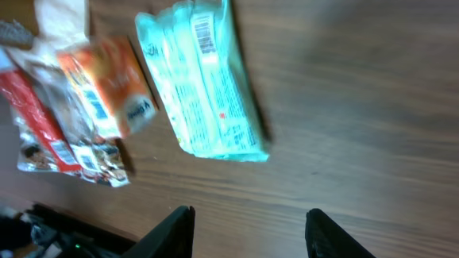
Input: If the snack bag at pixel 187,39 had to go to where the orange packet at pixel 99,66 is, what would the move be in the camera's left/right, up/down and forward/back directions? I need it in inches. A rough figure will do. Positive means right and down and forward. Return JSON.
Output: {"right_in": -3, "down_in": 1, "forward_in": 1}
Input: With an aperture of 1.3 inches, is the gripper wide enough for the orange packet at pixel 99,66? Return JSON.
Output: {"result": false}
